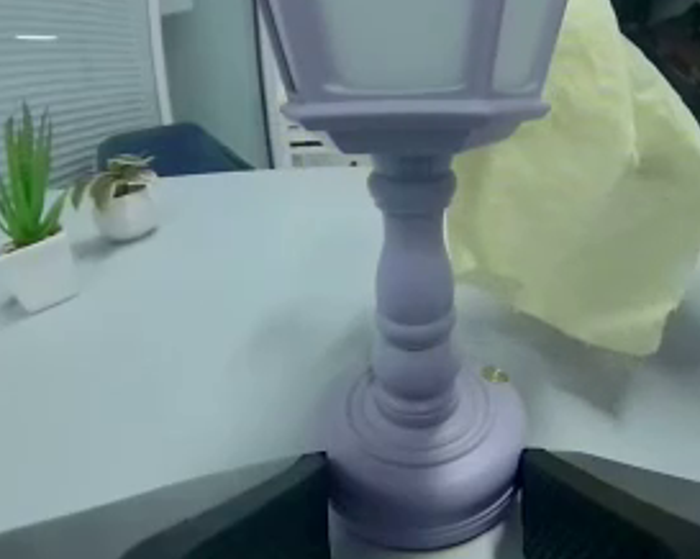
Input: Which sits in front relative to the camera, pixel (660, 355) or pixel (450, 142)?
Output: pixel (450, 142)
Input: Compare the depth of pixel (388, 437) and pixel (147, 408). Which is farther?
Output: pixel (147, 408)
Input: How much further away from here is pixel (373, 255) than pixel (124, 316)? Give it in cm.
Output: about 4.7 centimeters
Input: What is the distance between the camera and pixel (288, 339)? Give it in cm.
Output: about 19.9 centimeters
